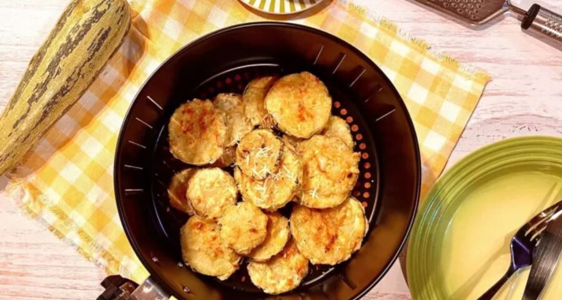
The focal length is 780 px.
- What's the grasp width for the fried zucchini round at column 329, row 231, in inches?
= 2.3
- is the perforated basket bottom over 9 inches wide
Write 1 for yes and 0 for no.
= 0
